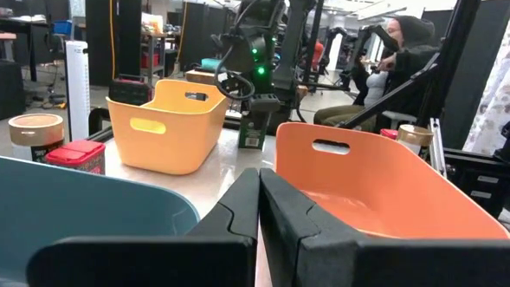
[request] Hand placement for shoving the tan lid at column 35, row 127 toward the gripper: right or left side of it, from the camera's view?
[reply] Left
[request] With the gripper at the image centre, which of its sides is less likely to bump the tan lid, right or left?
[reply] Right
